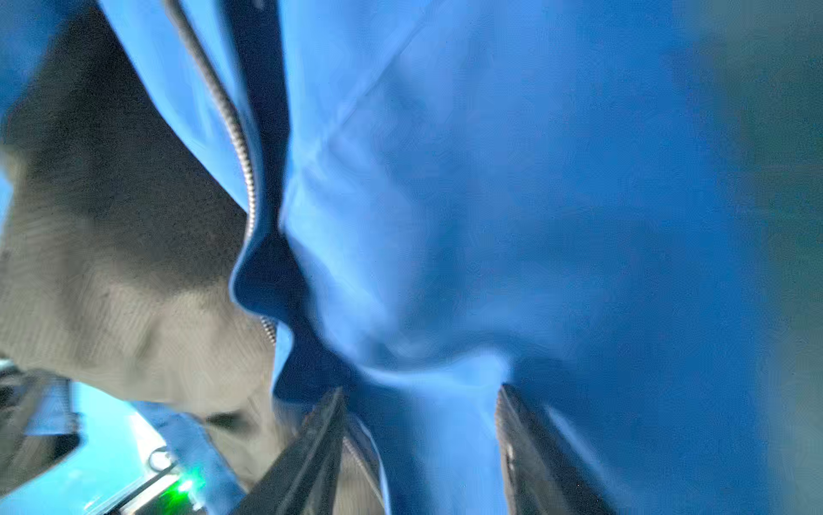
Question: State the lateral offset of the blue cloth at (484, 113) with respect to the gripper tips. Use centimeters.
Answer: right: 1.7 centimeters

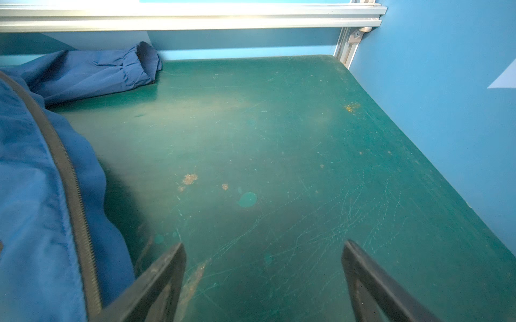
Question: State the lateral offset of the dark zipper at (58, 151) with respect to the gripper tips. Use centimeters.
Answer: left: 14.9 centimeters

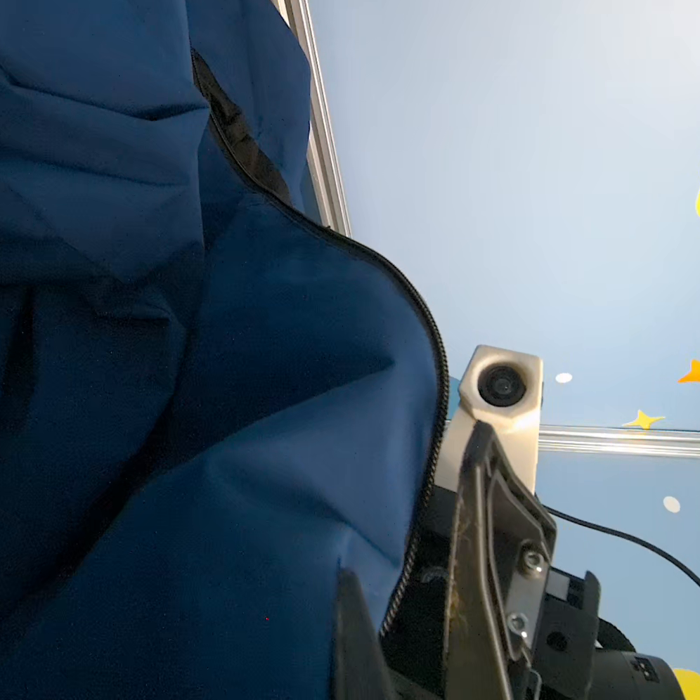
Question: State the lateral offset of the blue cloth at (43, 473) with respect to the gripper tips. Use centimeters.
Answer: left: 11.3 centimeters

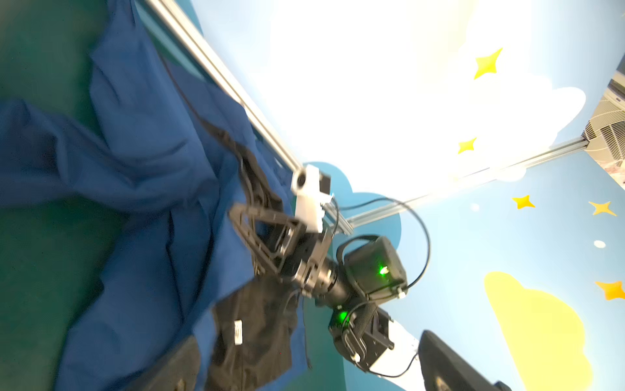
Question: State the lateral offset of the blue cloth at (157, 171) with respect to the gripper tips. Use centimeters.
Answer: left: 19.3 centimeters

